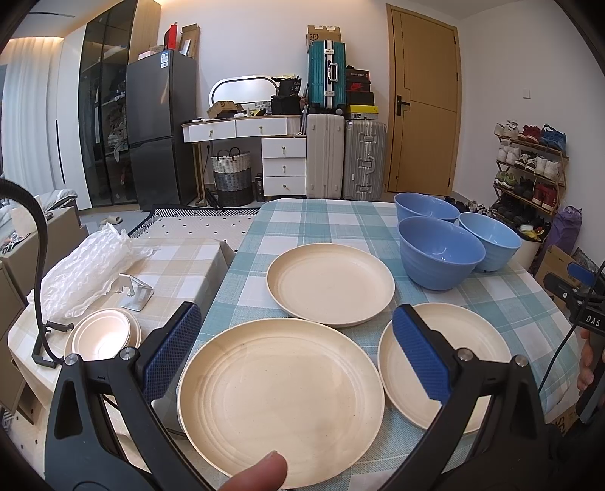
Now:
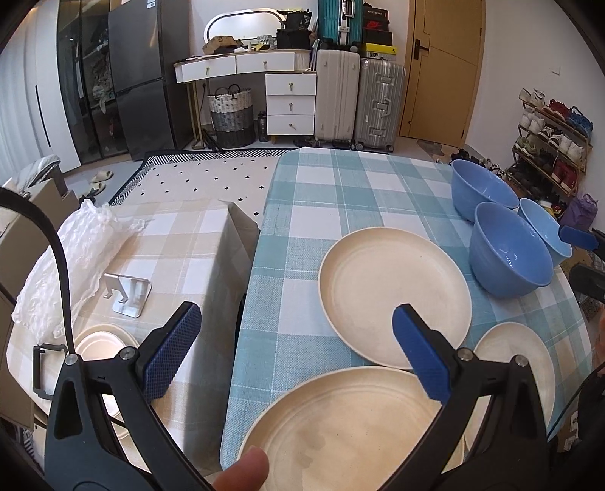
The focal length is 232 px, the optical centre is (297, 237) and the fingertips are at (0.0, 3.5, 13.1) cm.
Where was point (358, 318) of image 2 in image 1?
[299, 301]
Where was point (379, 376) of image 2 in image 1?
[302, 328]
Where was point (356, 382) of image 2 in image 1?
[285, 330]
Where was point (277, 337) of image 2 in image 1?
[236, 307]
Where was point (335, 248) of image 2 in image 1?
[285, 256]
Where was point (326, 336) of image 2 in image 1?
[270, 308]
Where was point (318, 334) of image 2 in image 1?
[264, 307]
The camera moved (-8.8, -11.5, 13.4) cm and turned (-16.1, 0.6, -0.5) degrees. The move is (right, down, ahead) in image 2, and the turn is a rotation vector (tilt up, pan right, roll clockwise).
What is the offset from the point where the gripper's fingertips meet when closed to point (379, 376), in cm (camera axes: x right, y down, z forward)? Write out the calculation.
Match in image 1: (302, 328)
Lens distortion: too large to triangulate
Depth by eye ≈ 20.9 cm
Right of the camera ≈ 9.1 cm
Down from the camera ≈ 15.3 cm
Offset = (right, down, depth) − fingertips = (9.1, 15.3, 20.9) − (0.0, 3.5, 13.1) = (9.1, 11.8, 7.8) cm
Would the fingertips close on that exact spot? no
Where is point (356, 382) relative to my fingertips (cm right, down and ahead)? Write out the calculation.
Match in image 1: (285, 330)
Lens distortion: too large to triangulate
Depth by eye ≈ 21.2 cm
Right of the camera ≈ 6.6 cm
Down from the camera ≈ 16.1 cm
Offset = (right, down, depth) − fingertips = (6.6, 16.1, 21.2) − (0.0, 3.5, 13.1) = (6.6, 12.6, 8.1) cm
Would the fingertips close on that exact spot? no
